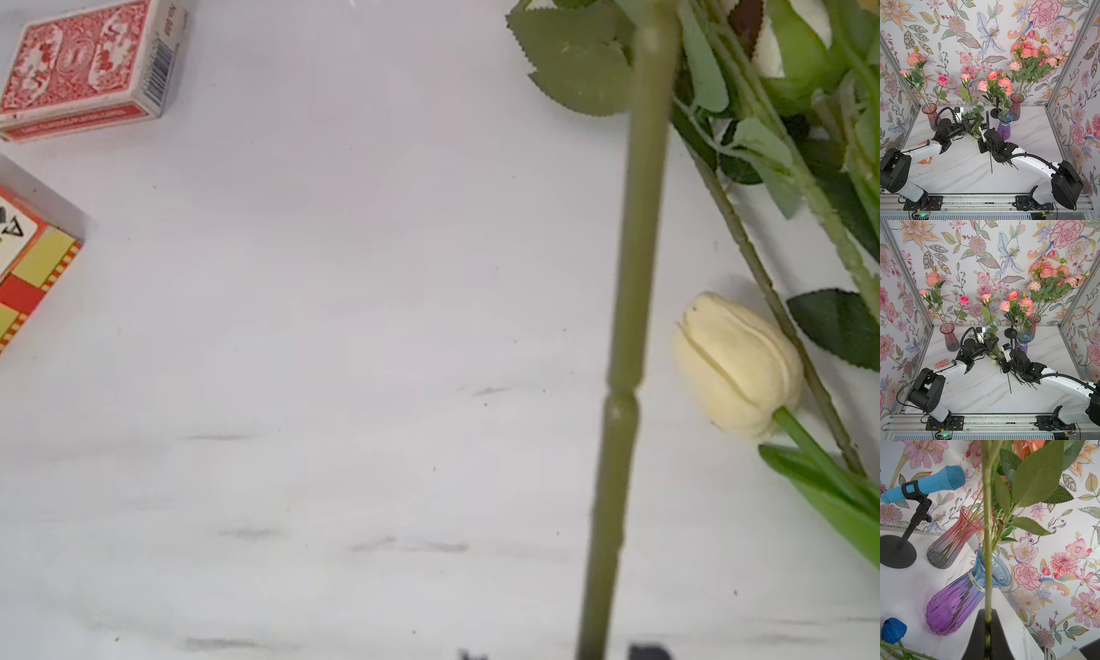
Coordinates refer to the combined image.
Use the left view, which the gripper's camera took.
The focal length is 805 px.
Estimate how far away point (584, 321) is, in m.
0.300
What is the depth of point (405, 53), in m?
0.381
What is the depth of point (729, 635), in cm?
24.4
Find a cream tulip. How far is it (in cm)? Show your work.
Position in the image: (732, 366)
Edge pixels: (683, 312), (781, 410)
Size in pixels = √((781 − 683)² + (410 − 312)²) = 139 px
Physical size ≈ 4.1 cm
Distance = focal length × physical size / size in pixels = 805 × 4.1 / 139 = 23.7 cm
